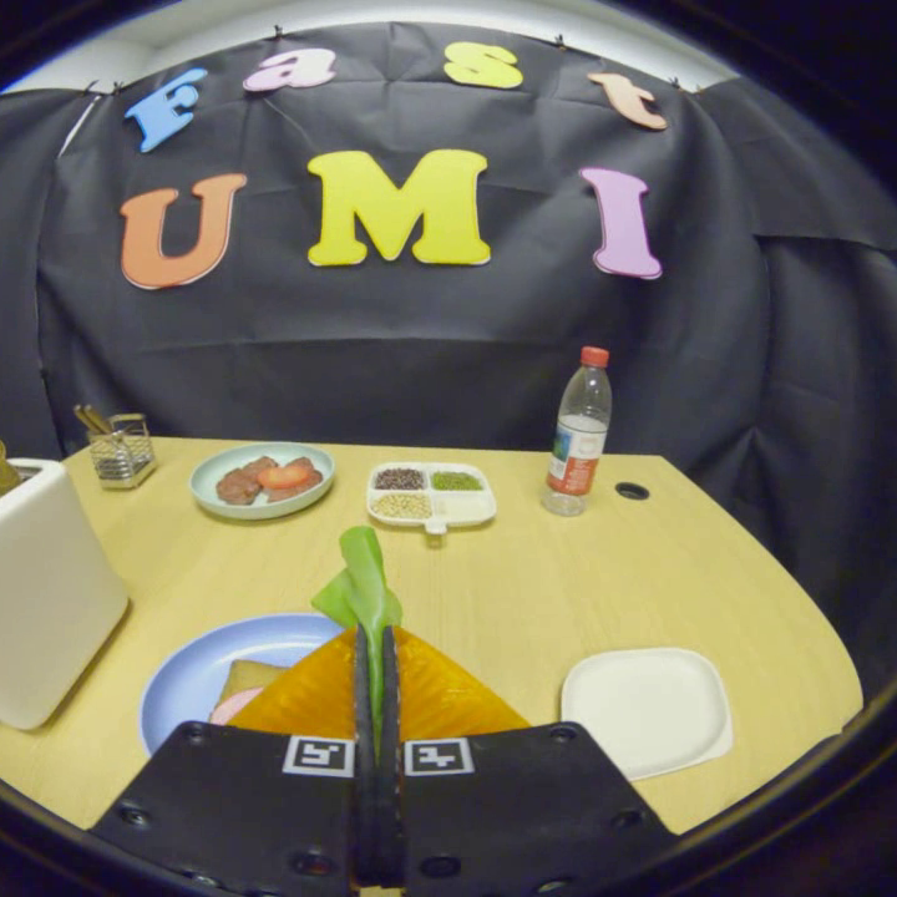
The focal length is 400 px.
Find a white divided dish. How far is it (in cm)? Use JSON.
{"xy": [431, 495], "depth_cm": 51.3}
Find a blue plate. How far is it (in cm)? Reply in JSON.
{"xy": [194, 673], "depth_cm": 22.4}
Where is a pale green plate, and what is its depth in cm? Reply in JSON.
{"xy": [263, 480], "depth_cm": 52.7}
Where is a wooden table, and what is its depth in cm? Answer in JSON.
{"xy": [581, 586], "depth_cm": 35.2}
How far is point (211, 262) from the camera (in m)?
0.680
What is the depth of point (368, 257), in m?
0.689
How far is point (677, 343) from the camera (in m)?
0.686
